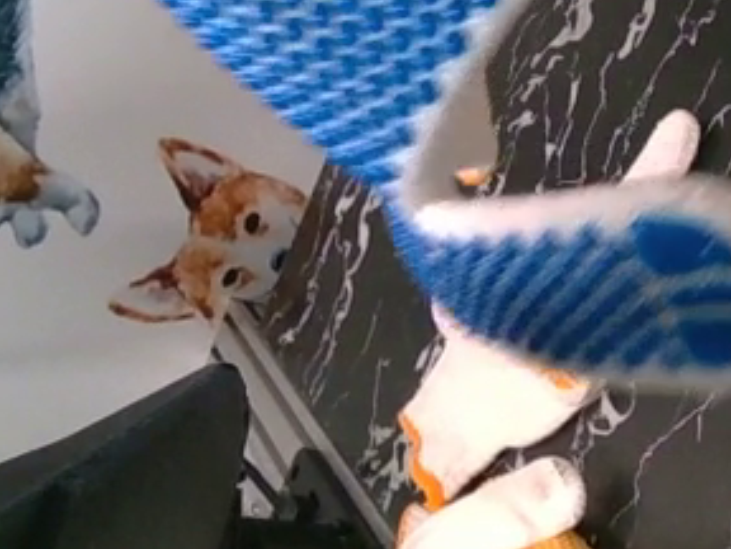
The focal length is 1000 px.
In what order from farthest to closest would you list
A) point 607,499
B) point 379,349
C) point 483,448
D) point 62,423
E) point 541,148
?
point 62,423 > point 379,349 > point 541,148 > point 483,448 > point 607,499

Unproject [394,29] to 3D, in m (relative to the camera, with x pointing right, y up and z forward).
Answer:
(0.003, 0.026, 0.105)

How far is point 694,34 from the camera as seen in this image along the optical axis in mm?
432

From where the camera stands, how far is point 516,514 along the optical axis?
0.41 m

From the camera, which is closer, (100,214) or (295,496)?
(295,496)

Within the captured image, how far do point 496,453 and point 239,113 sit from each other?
0.40 meters

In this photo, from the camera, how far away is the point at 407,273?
60.6 cm

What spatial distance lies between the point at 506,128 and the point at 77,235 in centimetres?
36.6

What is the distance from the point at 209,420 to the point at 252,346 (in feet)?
2.12

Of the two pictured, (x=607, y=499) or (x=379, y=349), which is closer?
(x=607, y=499)

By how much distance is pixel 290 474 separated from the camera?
654 mm

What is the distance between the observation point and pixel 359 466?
59.9 cm

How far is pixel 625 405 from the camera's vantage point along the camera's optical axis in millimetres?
415

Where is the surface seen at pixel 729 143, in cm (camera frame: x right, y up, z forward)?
(15.1, 5.5, 39.6)

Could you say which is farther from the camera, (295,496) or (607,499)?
(295,496)

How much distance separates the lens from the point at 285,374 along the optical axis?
719mm

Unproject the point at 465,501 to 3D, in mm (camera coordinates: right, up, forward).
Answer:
(44, -99, 436)

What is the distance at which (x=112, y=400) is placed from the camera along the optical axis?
832 mm

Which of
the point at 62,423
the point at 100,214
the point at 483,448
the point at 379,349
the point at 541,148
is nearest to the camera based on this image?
the point at 483,448

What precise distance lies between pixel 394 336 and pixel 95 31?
0.31 meters

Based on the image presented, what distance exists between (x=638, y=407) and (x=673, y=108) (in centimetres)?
13.5

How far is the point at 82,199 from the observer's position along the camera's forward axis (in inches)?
30.11

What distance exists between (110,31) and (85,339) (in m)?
0.23
